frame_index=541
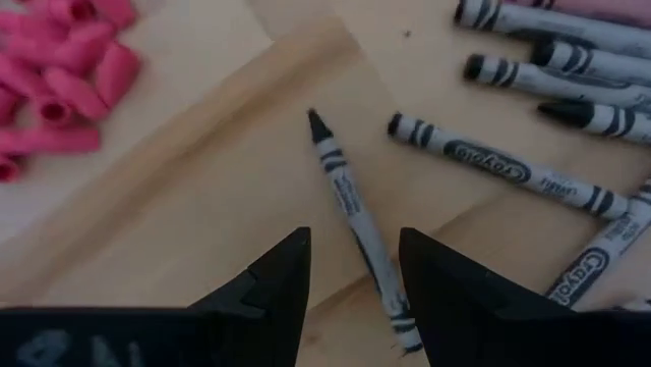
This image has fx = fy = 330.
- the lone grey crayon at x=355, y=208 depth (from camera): 11.7cm
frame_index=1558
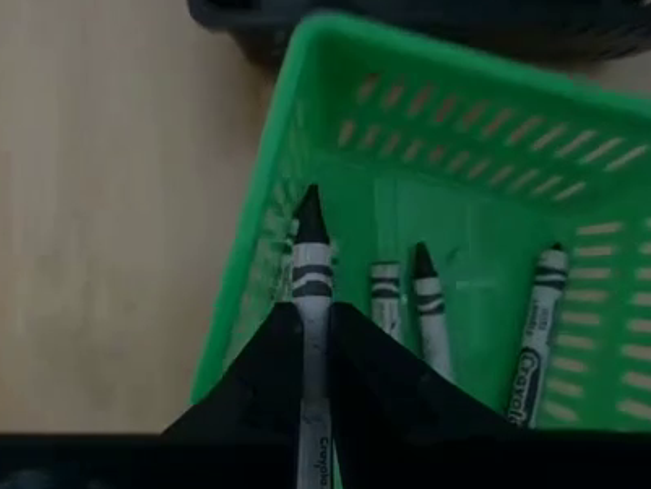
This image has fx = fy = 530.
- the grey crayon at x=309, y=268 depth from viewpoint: 10.3cm
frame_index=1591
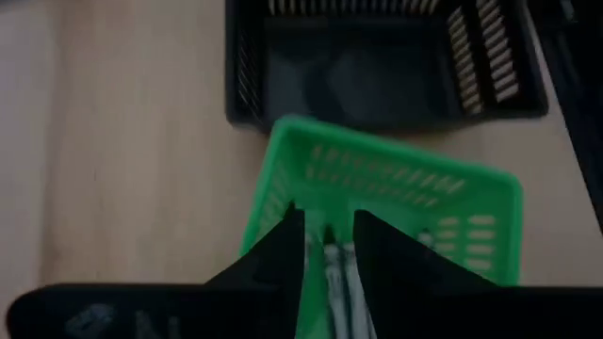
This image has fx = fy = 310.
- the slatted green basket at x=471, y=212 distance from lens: 15.3cm
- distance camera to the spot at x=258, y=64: 18.4cm
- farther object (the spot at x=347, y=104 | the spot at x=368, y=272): The spot at x=347, y=104
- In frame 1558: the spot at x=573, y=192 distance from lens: 16.7cm
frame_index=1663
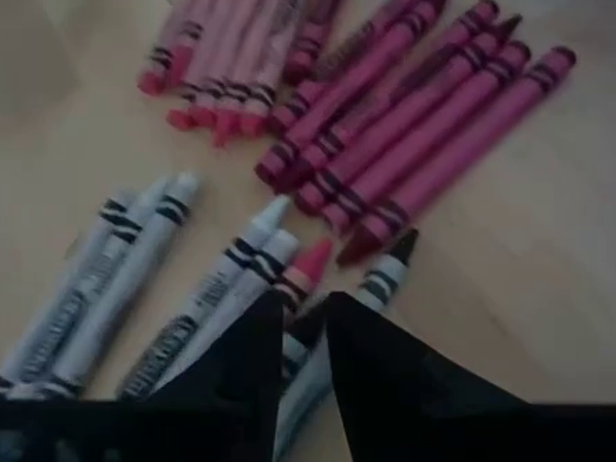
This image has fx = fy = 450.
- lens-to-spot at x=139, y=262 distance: 13.0cm
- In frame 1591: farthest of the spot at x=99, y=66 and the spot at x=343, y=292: The spot at x=99, y=66
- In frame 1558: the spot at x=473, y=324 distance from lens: 17.2cm
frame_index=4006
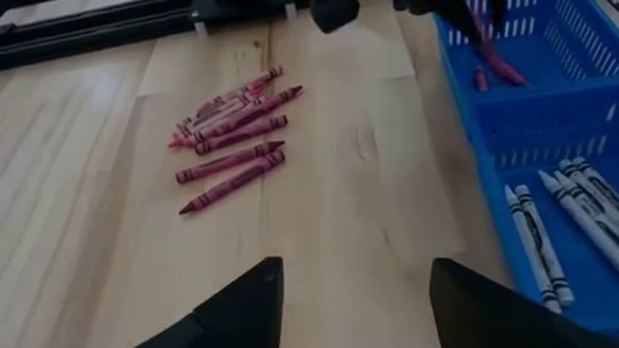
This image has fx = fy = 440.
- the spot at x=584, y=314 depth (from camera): 22.2cm
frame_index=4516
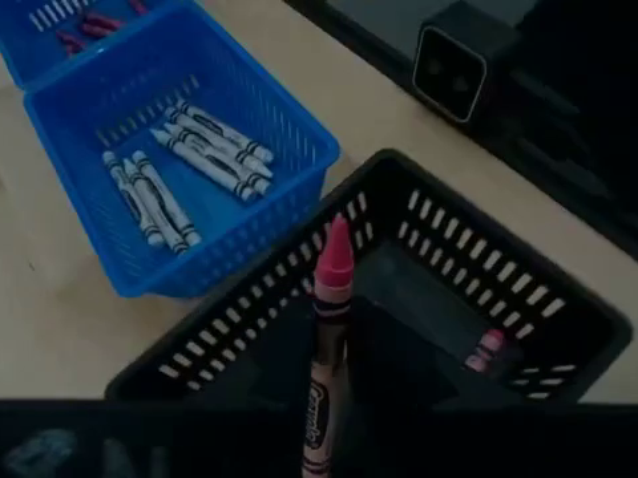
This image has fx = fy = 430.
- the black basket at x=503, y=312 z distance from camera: 18.9cm
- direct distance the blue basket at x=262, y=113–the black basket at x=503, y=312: 15.7cm
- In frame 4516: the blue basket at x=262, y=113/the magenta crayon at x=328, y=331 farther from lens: The blue basket
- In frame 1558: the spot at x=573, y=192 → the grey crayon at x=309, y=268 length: 10.2cm
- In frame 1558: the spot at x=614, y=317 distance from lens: 15.4cm
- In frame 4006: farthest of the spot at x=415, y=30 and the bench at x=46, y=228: The spot at x=415, y=30
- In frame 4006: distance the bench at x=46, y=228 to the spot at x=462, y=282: 35.9cm
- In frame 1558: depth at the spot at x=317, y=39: 12.2cm
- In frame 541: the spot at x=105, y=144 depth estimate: 12.8cm
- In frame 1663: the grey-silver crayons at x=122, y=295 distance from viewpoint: 12.7cm
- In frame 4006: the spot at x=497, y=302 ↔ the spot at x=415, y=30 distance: 41.0cm
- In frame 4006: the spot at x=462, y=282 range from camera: 8.8cm
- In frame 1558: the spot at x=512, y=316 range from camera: 17.3cm
